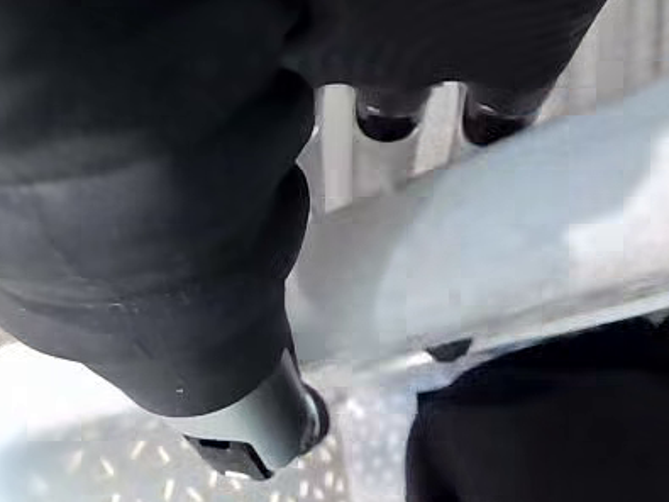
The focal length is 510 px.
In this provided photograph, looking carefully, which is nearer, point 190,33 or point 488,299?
point 190,33

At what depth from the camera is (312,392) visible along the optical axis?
0.092 metres

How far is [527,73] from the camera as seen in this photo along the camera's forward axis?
0.076m

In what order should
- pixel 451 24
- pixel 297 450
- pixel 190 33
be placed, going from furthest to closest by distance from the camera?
pixel 297 450 → pixel 451 24 → pixel 190 33

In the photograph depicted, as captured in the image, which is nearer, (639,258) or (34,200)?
(34,200)

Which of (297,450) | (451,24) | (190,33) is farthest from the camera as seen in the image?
(297,450)

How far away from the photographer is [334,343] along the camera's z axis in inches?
3.96

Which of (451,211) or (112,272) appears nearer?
(112,272)

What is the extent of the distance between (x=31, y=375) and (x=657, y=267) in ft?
0.394

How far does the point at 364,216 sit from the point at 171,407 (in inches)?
1.96

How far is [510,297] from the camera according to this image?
8.8cm

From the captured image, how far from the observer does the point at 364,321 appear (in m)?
0.098

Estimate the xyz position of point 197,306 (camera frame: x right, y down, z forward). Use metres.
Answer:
(-0.015, 0.006, 0.057)

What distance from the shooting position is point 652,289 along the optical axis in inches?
3.30

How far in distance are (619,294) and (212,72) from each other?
75 millimetres

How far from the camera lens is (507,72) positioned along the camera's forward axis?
2.90 inches

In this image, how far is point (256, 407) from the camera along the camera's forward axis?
0.246 feet

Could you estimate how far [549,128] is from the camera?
0.274 ft

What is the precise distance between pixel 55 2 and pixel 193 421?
5.6 centimetres

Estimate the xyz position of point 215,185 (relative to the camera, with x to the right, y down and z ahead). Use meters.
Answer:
(-0.010, -0.005, 0.048)

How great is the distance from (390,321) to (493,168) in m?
0.033

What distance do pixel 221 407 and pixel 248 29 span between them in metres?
0.049

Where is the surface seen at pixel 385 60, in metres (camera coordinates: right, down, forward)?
(0.006, -0.023, 0.065)
